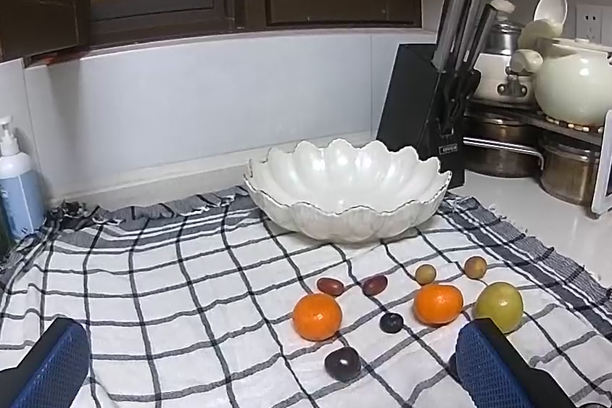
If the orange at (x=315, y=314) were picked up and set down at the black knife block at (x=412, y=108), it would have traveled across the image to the right.
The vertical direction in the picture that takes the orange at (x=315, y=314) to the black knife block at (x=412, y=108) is up.
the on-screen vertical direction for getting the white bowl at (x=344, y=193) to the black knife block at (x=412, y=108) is up
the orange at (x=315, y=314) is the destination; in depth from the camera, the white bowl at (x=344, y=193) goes closer
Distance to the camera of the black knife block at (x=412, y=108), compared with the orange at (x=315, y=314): farther.
